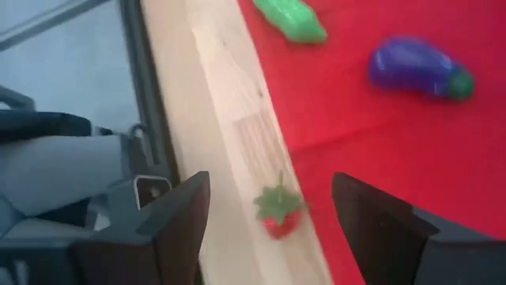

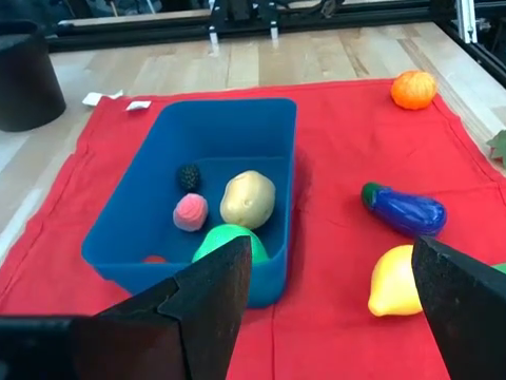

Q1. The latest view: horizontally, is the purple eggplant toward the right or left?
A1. right

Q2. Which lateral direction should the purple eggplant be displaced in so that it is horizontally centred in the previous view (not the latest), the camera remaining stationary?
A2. left

